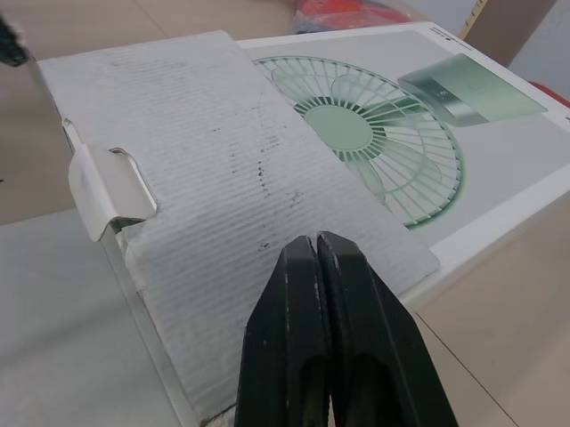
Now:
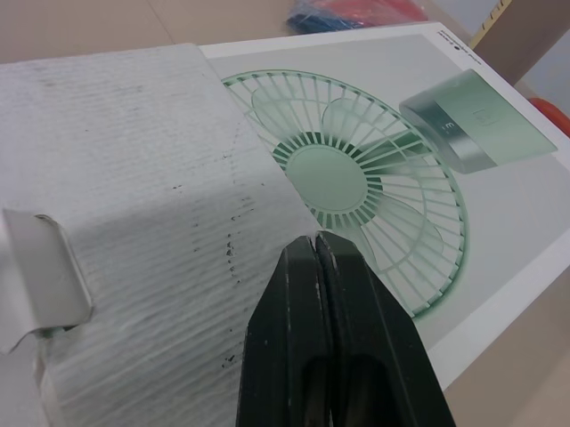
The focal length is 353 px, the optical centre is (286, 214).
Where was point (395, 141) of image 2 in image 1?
[396, 103]
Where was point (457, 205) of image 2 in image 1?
[453, 148]
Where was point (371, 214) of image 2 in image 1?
[377, 152]
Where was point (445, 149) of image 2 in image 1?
[441, 109]
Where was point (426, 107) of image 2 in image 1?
[421, 80]
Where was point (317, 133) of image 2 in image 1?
[327, 98]
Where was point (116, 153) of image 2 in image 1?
[166, 111]
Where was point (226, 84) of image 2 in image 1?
[250, 65]
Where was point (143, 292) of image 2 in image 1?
[195, 198]
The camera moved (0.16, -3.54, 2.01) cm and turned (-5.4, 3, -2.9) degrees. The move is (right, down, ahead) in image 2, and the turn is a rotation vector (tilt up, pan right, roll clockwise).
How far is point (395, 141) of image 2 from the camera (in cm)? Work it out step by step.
In image 1: (396, 103)
Lens distortion: small
Without the rotation = (396, 103) rotated by (5.4, -3, 2.9) degrees = (386, 73)
Shift in y = 73 - 141 = -68 px
Pixels from centre = 73 - 214 = -141 px
Depth = (focal length · move down - pixels from centre · move ahead) / shift = (353 · (-3.54) - (-141) · 2.01) / (-68) = (-1249.62 - (-283.41)) / (-68) = -966.21 / (-68) = 14.2 cm
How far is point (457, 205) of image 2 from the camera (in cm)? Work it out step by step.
In image 1: (453, 148)
Lens distortion: small
Without the rotation = (453, 148) rotated by (5.4, -3, 2.9) degrees = (438, 123)
Shift in y = 123 - 205 = -82 px
Pixels from centre = 123 - 214 = -91 px
Depth = (focal length · move down - pixels from centre · move ahead) / shift = (353 · (-3.54) - (-91) · 2.01) / (-82) = (-1249.62 - (-182.91)) / (-82) = -1066.71 / (-82) = 13.0 cm
